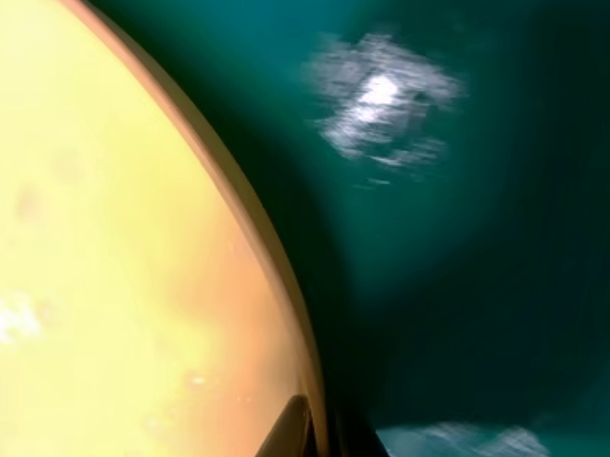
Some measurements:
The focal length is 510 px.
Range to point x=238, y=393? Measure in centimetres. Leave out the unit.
10.2
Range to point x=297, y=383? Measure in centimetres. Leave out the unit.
9.6
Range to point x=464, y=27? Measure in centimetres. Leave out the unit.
7.1
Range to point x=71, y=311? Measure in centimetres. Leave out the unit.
10.9
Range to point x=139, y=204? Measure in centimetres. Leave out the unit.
9.6
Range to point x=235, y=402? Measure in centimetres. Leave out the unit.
10.2
